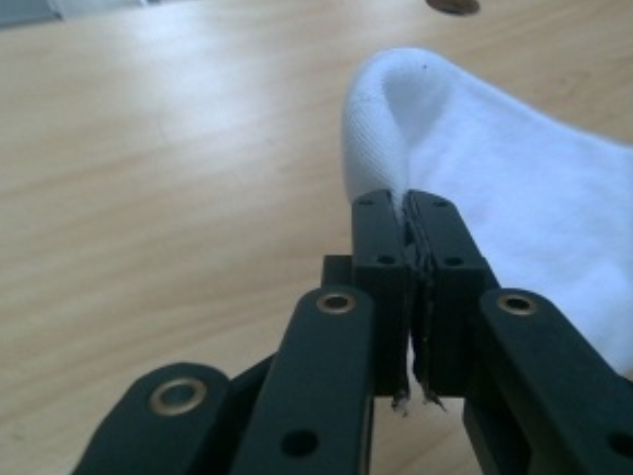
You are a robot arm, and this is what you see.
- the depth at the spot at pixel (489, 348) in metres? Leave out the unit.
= 0.070
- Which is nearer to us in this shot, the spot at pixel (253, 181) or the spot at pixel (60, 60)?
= spot at pixel (253, 181)
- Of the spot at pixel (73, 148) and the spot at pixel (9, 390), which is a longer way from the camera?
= spot at pixel (73, 148)
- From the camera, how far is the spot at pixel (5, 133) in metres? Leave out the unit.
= 0.277
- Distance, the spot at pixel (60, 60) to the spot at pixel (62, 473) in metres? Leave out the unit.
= 0.259
